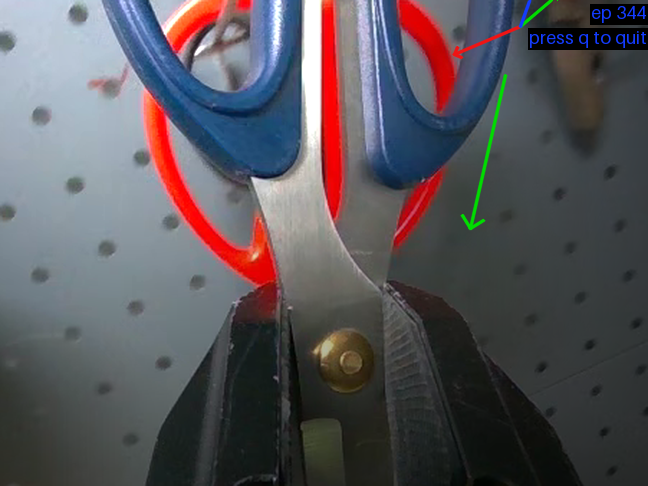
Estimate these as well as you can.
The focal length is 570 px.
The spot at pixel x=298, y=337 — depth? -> Measured from the camera, the spot at pixel x=298, y=337 is 9.1 cm away.
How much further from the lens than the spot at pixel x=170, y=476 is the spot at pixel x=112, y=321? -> Behind the spot at pixel x=170, y=476, at a greater camera distance, sits the spot at pixel x=112, y=321, by 17.2 cm.
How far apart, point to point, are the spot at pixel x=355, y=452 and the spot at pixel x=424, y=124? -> The actual distance between the spot at pixel x=355, y=452 and the spot at pixel x=424, y=124 is close to 5.6 cm.
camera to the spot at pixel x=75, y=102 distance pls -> From the viewpoint of this photo, the spot at pixel x=75, y=102 is 20.8 cm away.
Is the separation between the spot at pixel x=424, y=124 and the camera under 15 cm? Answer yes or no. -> Yes.
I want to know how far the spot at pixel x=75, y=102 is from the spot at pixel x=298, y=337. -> The distance of the spot at pixel x=75, y=102 from the spot at pixel x=298, y=337 is about 16.2 cm.
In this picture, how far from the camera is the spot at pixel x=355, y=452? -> From where the picture was taken, the spot at pixel x=355, y=452 is about 9.4 cm away.
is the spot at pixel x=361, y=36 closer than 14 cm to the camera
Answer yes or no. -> Yes.
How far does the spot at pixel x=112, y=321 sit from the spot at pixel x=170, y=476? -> Going straight from the spot at pixel x=170, y=476 to the spot at pixel x=112, y=321 covers 18.7 cm.
